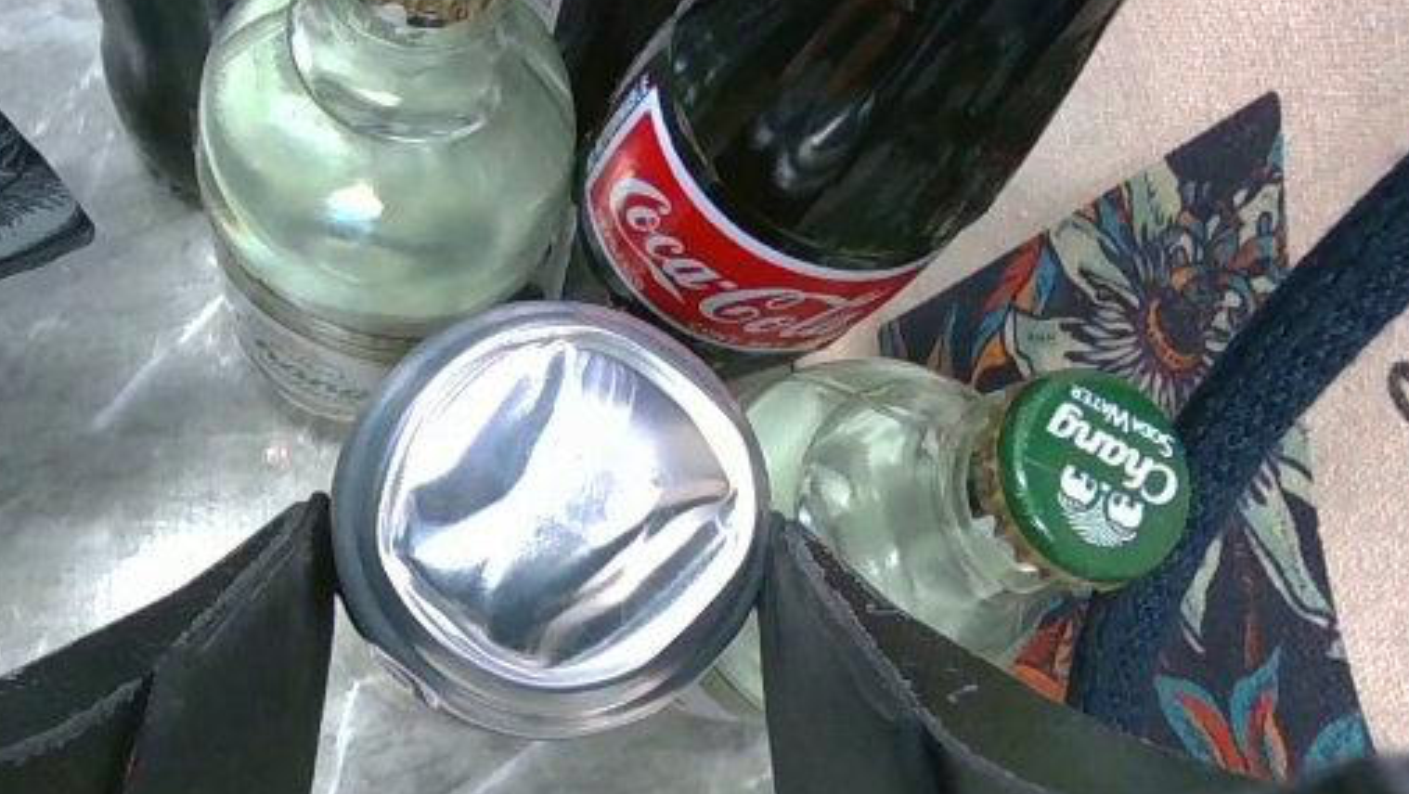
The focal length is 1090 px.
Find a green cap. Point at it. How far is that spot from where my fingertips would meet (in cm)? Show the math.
Where the fingertips would meet: pixel (557, 538), depth: about 14.9 cm
Green cap: pixel (1090, 458), depth: about 13.1 cm
Forward = object depth - fingertip depth = 13.1 - 14.9 = -1.8 cm
Right of the fingertips: about 6.5 cm
Down from the fingertips: about -1.2 cm
Distance = sqrt(forward^2 + right^2 + down^2) = sqrt((-1.8)^2 + 6.5^2 + (-1.2)^2) = 6.9 cm
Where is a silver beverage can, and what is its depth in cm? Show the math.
Pixel: (552, 500)
Opposite edges: (332, 520), (767, 520)
Apparent span = 767 - 332 = 435 px
True span: about 5.3 cm
Depth = focal length * true span / apparent span = 1090 * 5.3 / 435 = 13.3 cm
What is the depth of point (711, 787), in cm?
28.1
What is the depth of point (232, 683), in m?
0.097
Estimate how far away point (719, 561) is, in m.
0.134
